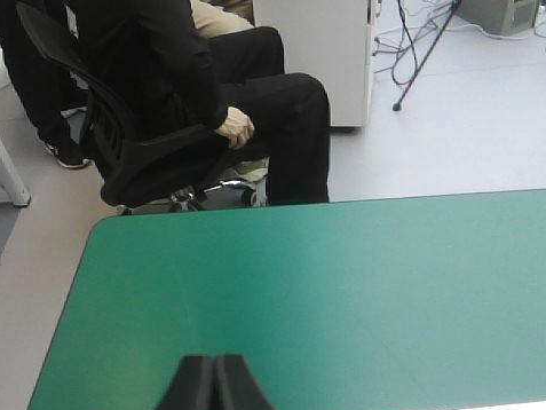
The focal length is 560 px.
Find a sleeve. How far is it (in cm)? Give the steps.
Pixel: (166, 20)
Edges: (166, 68), (207, 44)
Span in pixels = √((207 - 166)² + (68 - 44)²) = 48 px
Real span ≈ 10.7 cm
Depth = focal length × real span / span in pixels = 560 × 10.7 / 48 = 124.8 cm
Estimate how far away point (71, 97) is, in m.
2.583
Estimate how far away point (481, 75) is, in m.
2.468
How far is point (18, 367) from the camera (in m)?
1.723
